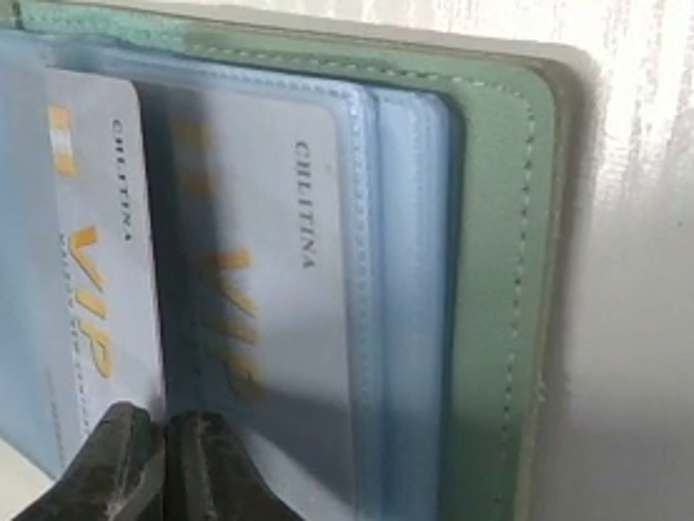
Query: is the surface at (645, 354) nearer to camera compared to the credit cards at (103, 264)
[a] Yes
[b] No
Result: [a] Yes
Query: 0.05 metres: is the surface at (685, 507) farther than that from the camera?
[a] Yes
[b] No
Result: [a] Yes
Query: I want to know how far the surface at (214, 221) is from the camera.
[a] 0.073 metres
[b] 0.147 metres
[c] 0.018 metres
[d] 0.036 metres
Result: [b] 0.147 metres
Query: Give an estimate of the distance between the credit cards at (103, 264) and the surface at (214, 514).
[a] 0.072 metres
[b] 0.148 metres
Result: [a] 0.072 metres
